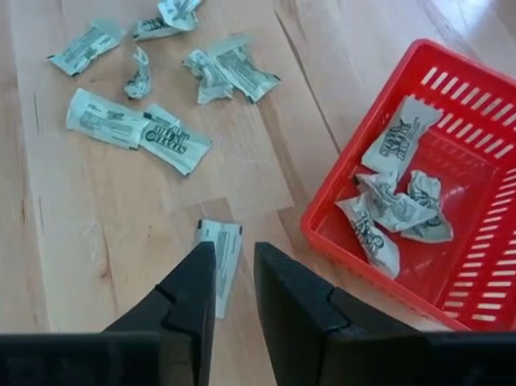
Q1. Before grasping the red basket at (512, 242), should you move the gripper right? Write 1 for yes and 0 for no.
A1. 1

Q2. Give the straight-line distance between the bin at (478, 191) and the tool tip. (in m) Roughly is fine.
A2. 0.22

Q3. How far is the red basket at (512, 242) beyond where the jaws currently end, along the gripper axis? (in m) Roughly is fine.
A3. 0.09

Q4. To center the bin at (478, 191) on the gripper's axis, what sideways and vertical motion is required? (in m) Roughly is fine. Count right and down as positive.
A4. (0.17, 0.03)

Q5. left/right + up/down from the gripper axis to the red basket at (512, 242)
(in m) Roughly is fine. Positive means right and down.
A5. (0.16, 0.04)

